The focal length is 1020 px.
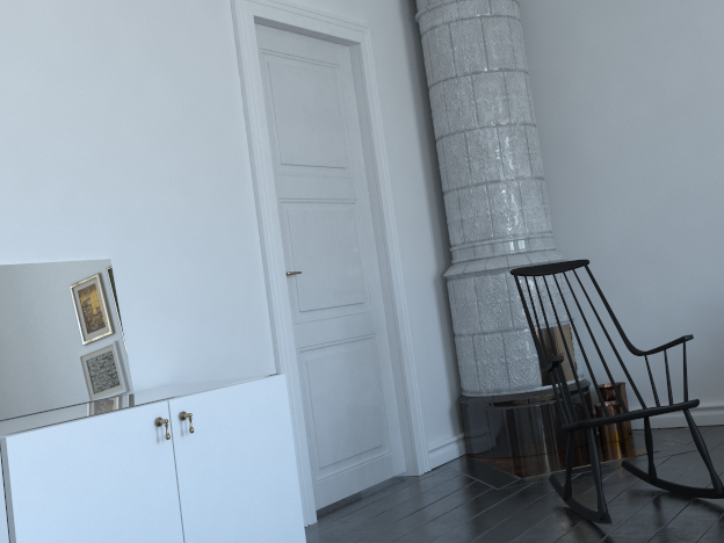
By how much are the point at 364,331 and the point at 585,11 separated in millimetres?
2345

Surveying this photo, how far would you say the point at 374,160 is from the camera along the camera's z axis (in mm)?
5537

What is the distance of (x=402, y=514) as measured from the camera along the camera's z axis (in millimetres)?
4589

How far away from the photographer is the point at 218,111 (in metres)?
4.53

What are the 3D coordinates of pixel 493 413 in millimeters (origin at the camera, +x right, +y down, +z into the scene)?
(723, 774, 5631)

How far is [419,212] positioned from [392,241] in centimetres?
42

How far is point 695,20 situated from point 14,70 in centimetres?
373

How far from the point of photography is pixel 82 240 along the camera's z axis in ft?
12.5

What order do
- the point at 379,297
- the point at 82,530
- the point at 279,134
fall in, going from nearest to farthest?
the point at 82,530 < the point at 279,134 < the point at 379,297

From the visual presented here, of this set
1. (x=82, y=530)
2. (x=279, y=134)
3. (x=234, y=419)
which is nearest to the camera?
(x=82, y=530)

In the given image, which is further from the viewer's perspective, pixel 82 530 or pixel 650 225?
pixel 650 225

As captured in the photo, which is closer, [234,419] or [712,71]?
[234,419]

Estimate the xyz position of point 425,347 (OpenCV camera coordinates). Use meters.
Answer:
(0.36, 0.42, 5.75)

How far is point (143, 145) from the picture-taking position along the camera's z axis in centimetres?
412

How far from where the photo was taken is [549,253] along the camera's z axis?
571cm

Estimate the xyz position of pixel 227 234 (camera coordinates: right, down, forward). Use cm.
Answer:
(-58, -16, 448)

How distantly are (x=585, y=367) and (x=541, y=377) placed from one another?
593 mm

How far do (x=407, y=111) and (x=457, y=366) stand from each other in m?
1.52

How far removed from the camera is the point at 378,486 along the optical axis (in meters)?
5.34

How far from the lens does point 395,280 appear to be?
18.1ft

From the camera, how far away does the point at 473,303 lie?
18.7ft

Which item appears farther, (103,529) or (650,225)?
(650,225)

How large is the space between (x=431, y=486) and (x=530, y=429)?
75cm
